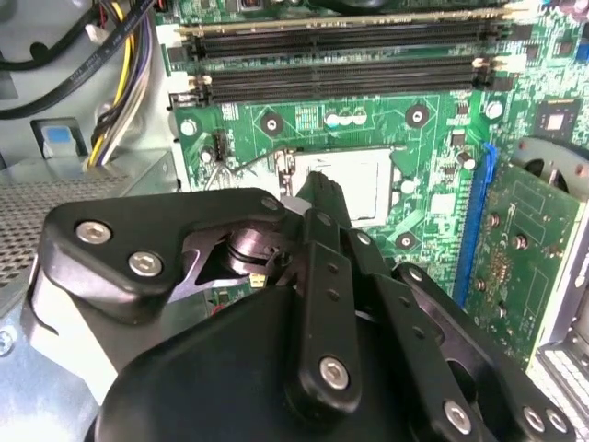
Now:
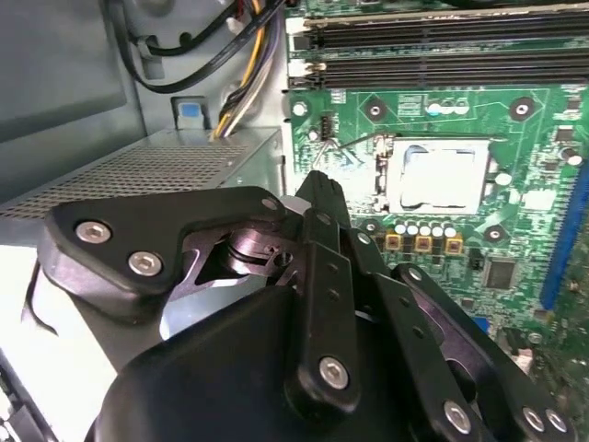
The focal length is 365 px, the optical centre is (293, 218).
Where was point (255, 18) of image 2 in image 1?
[120, 26]
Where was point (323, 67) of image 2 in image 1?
[208, 80]
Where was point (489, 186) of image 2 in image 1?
[395, 195]
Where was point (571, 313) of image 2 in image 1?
[481, 311]
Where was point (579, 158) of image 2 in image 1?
[473, 162]
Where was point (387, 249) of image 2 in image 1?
hidden
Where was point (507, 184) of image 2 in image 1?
[412, 191]
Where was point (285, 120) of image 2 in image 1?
[175, 140]
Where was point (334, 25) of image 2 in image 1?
[213, 33]
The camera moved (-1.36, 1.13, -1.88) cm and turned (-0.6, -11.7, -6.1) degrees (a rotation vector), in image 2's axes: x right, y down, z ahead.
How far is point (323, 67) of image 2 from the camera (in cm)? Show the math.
Match in image 1: (208, 80)
Lens distortion: small
With the camera's turn undone = (208, 80) rotated by (0.6, 11.7, 6.1) degrees = (299, 74)
Shift in x = 299 - 323 = -24 px
Pixels from centre = 299 - 293 = 6 px
Depth = (focal length * move right - pixels from centre * move ahead) / shift = (365 * (-1.36) - 6 * (-1.88)) / (-24) = (-496.4 - (-11.28)) / (-24) = -485.12 / (-24) = 20.2 cm
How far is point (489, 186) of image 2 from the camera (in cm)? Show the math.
Match in image 1: (395, 195)
Lens distortion: small
With the camera's turn undone = (395, 195) rotated by (0.6, 11.7, 6.1) degrees = (484, 205)
Shift in y = 205 - 186 = 19 px
Pixels from centre = 205 - 218 = -13 px
Depth = (focal length * move down - pixels from centre * move ahead) / shift = (365 * 1.13 - (-13) * (-1.88)) / 19 = (412.45 - 24.44) / 19 = 388.01 / 19 = 20.4 cm
